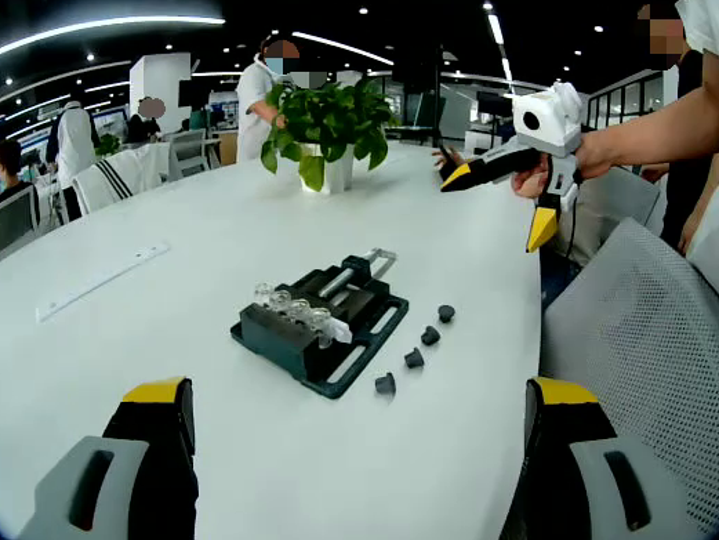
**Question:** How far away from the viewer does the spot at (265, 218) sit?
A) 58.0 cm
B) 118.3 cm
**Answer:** A

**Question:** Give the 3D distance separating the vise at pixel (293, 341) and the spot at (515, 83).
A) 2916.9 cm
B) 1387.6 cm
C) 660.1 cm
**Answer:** C

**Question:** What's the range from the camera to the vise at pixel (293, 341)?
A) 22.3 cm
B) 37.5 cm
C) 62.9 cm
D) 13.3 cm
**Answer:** A

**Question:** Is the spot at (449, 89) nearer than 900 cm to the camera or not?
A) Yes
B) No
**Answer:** A

